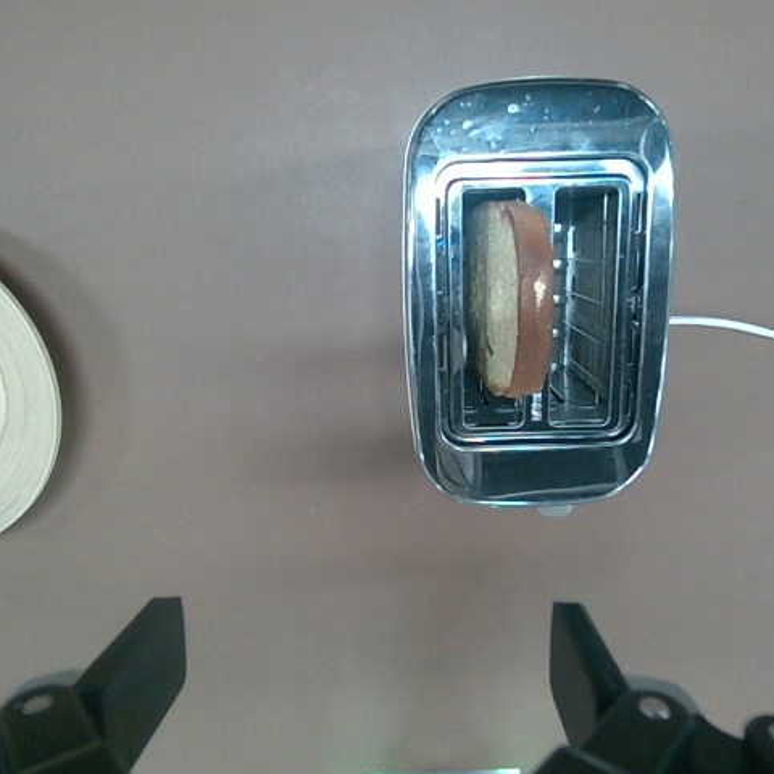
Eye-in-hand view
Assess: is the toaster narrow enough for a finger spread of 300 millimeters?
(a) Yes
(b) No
(a)
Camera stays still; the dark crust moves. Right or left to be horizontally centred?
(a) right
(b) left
(b)
